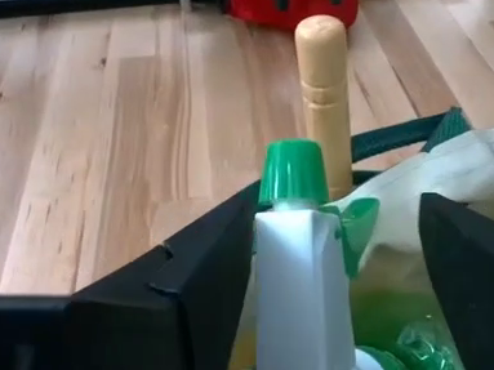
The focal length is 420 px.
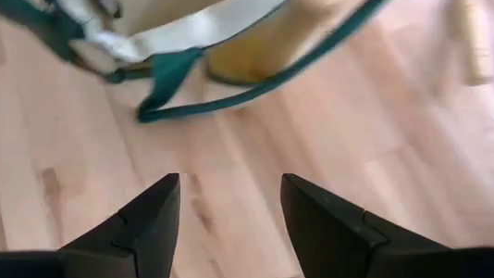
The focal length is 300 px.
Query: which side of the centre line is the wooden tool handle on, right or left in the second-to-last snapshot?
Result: Right
